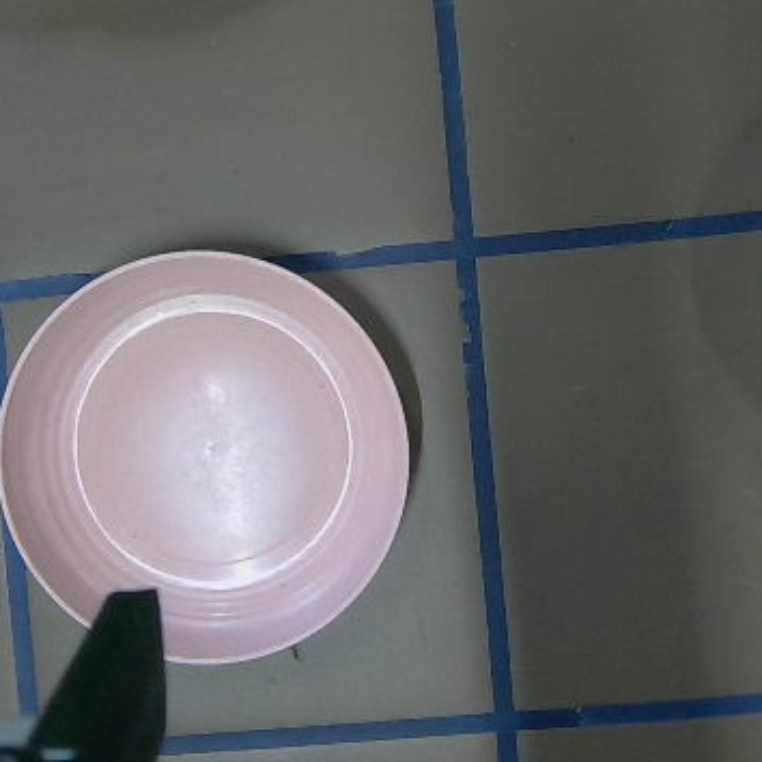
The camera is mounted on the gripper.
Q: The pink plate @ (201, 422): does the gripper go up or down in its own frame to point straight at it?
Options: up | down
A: down
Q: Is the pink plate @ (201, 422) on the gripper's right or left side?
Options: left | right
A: left
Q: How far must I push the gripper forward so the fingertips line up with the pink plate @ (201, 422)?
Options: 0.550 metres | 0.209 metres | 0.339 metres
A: 0.339 metres
